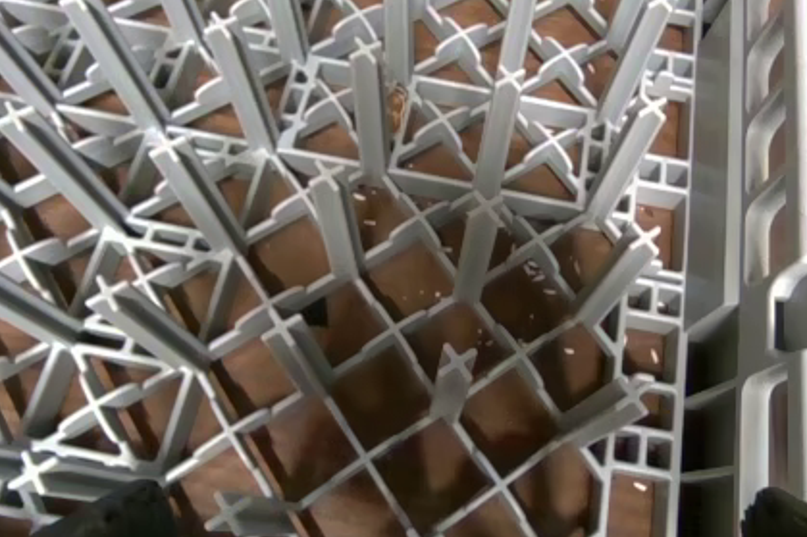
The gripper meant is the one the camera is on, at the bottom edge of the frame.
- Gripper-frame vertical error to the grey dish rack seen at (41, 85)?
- You'd move 3.4 cm up.
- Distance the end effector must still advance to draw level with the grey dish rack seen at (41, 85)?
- Looks like 22.3 cm.
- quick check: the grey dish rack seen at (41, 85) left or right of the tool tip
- Should be left.
